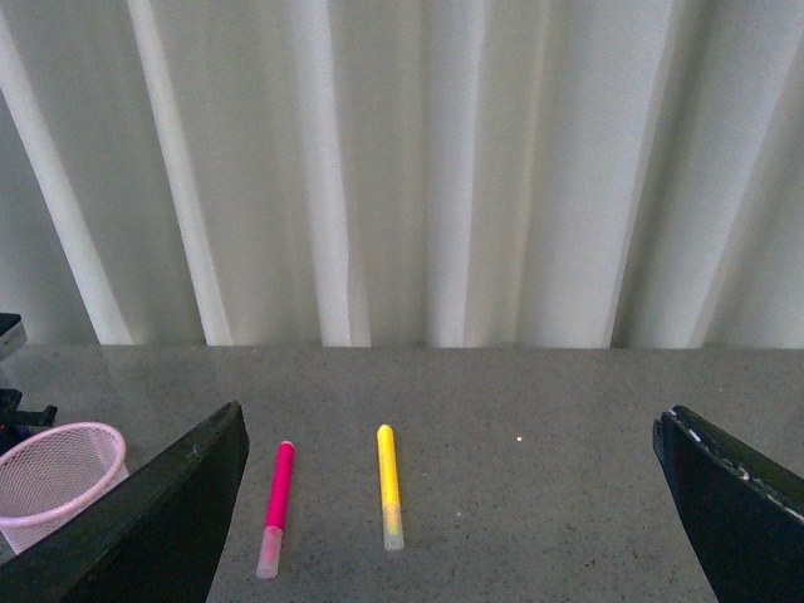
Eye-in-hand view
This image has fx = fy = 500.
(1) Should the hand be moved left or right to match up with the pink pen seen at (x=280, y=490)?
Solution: left
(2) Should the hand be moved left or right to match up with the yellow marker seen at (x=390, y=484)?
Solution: left
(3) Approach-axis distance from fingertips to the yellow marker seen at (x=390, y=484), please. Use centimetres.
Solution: 22.5
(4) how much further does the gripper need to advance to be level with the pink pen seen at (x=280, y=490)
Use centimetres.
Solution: 21.8
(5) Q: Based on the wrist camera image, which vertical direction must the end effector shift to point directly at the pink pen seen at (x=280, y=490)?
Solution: down
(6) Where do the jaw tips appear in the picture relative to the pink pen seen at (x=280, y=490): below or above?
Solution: above
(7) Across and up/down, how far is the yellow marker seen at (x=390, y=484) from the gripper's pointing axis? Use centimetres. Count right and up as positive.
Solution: [-2.0, -28.3]
